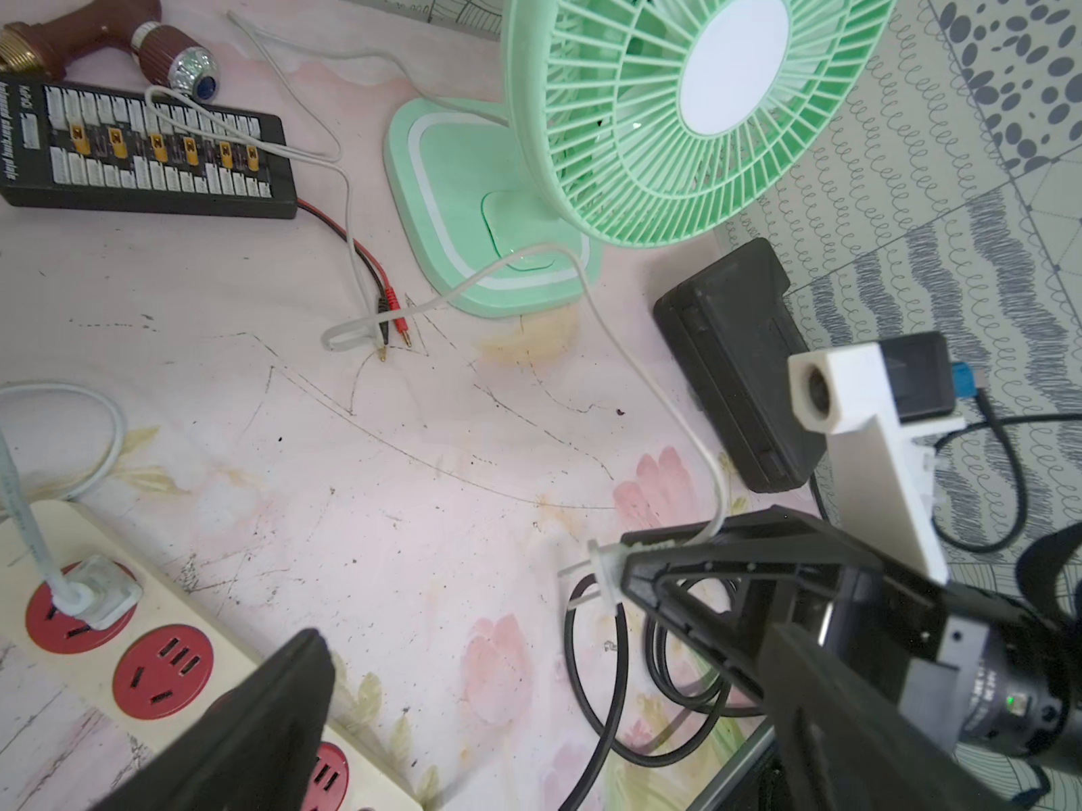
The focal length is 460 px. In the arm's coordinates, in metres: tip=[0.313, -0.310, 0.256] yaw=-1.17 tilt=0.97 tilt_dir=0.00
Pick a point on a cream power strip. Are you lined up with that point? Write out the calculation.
Cream power strip: pixel (153, 668)
Going straight down, the gripper lands at: (358, 616)
Gap right in the picture ≈ -0.092 m
Gap up in the picture ≈ -0.018 m
Picture right, in the arm's axes = (cos(yaw), sin(yaw)) = (cos(-1.17), sin(-1.17)) = (0.390, -0.921)
Picture up, in the arm's axes = (-sin(yaw), cos(yaw)) = (0.921, 0.390)
Move = gap right × picture right + gap up × picture up = -0.092 × (0.390, -0.921) + (-0.018) × (0.921, 0.390) = (-0.052, 0.078) m
New position = tip + move = (0.313, -0.310) + (-0.052, 0.078) = (0.261, -0.232) m
Length of the move = √((-0.052)² + 0.078²) = 0.094 m
Lined up (within 0.02 m)? 0.094 ≥ 0.02, so no
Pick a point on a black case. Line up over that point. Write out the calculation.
Black case: pixel (726, 325)
Going straight down, the gripper lands at: (358, 616)
Gap right in the picture ≈ 0.307 m
Gap up in the picture ≈ 0.252 m
Picture right, in the arm's axes = (cos(yaw), sin(yaw)) = (cos(-1.17), sin(-1.17)) = (0.390, -0.921)
Picture up, in the arm's axes = (-sin(yaw), cos(yaw)) = (0.921, 0.390)
Move = gap right × picture right + gap up × picture up = 0.307 × (0.390, -0.921) + 0.252 × (0.921, 0.390) = (0.352, -0.184) m
New position = tip + move = (0.313, -0.310) + (0.352, -0.184) = (0.665, -0.494) m
Length of the move = √(0.352² + (-0.184)²) = 0.397 m
Lined up already (within 0.02 m)? 0.397 ≥ 0.02, so no
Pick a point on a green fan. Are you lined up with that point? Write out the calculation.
Green fan: pixel (672, 99)
Going straight down, the gripper lands at: (358, 616)
Gap right in the picture ≈ 0.080 m
Gap up in the picture ≈ 0.228 m
Picture right, in the arm's axes = (cos(yaw), sin(yaw)) = (cos(-1.17), sin(-1.17)) = (0.390, -0.921)
Picture up, in the arm's axes = (-sin(yaw), cos(yaw)) = (0.921, 0.390)
Move = gap right × picture right + gap up × picture up = 0.080 × (0.390, -0.921) + 0.228 × (0.921, 0.390) = (0.241, 0.015) m
New position = tip + move = (0.313, -0.310) + (0.241, 0.015) = (0.554, -0.295) m
Length of the move = √(0.241² + 0.015²) = 0.241 m
Lined up (within 0.02 m)? 0.241 ≥ 0.02, so no
